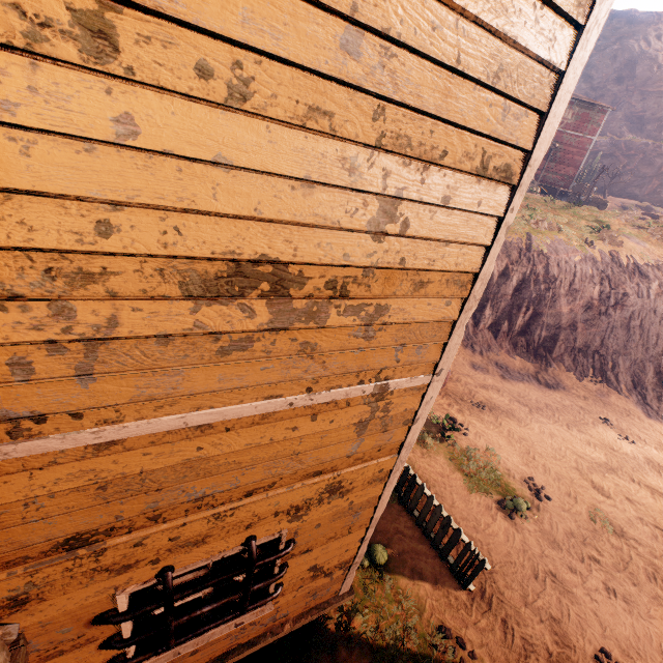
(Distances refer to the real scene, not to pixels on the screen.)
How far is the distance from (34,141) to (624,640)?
10.3 m

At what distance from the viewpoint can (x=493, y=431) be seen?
10695 millimetres

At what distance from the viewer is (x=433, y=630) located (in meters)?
5.62

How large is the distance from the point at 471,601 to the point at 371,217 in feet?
24.6

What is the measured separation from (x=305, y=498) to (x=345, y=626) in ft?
12.1

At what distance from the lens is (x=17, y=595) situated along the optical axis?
216cm

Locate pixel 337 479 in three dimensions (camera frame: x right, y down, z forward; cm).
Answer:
(6, 143, 322)

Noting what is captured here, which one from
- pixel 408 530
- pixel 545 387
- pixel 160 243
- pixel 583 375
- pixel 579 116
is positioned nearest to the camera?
pixel 160 243

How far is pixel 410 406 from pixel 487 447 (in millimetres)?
8274

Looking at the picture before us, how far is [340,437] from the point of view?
9.53 feet

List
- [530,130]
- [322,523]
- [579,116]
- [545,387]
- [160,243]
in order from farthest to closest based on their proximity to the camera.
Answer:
[579,116] → [545,387] → [322,523] → [530,130] → [160,243]

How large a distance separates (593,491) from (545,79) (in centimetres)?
1113

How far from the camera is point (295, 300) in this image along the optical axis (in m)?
1.99

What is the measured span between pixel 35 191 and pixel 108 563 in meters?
2.54

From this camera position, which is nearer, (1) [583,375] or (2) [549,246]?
(1) [583,375]

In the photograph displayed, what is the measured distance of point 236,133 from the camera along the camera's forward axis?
4.65 ft

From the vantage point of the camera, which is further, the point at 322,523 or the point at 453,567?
the point at 453,567

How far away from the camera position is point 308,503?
10.6ft

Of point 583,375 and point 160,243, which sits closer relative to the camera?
point 160,243

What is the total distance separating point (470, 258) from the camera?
250 cm

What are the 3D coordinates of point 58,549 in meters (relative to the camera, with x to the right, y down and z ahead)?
(-1.75, 1.40, 2.12)

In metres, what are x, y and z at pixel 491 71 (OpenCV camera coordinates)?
(0.87, -1.41, 1.80)

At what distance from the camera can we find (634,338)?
1538 centimetres
